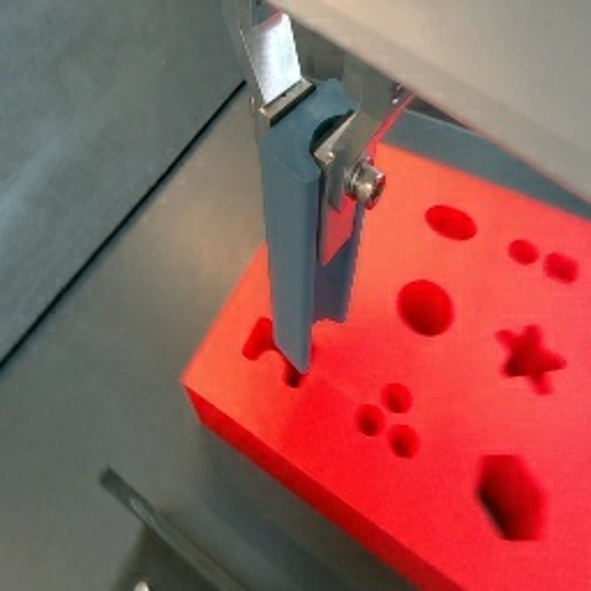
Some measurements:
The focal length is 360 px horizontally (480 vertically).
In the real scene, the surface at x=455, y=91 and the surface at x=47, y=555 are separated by 290 mm, point to point.
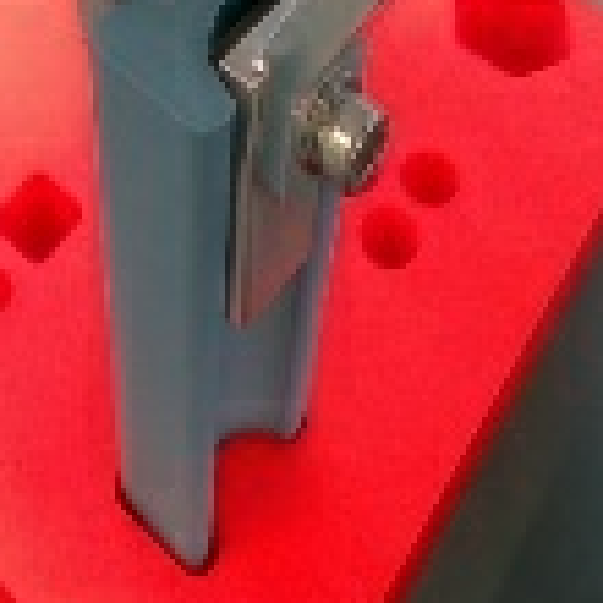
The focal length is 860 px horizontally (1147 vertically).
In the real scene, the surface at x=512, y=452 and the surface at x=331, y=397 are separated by 80 mm, point to point.
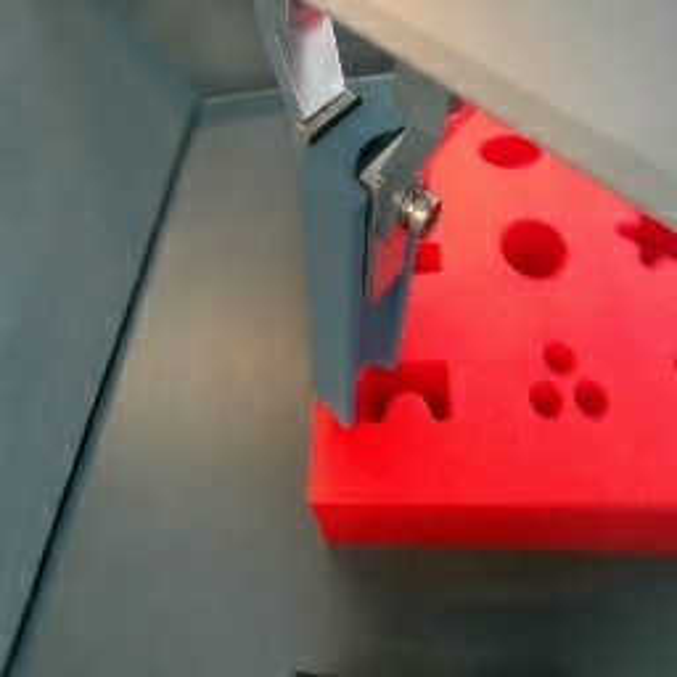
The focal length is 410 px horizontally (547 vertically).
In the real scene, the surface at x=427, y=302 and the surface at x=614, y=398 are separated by 94 mm, point to point.
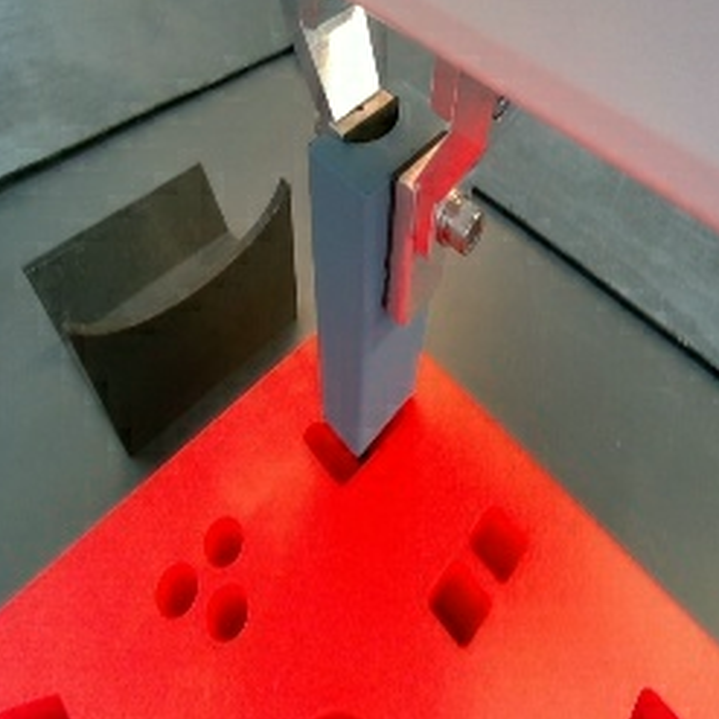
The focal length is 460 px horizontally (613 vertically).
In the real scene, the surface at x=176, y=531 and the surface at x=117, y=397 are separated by 74 mm, point to point.
